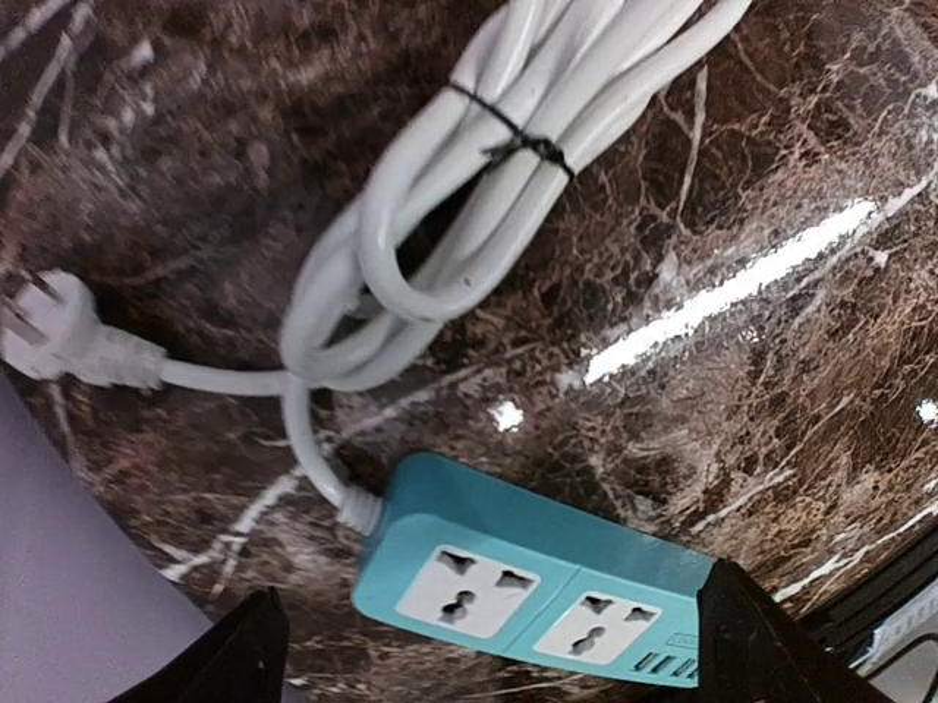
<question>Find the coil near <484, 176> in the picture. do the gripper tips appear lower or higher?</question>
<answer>Lower</answer>
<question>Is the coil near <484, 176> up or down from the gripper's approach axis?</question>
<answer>Up</answer>
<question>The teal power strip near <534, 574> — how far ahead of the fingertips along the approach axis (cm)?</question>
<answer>3.5 centimetres</answer>
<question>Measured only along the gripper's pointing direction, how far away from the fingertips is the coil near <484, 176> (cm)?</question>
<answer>4.3 centimetres</answer>
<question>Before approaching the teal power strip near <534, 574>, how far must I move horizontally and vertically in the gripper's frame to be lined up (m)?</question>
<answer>Right 0.019 metres, down 0.026 metres</answer>
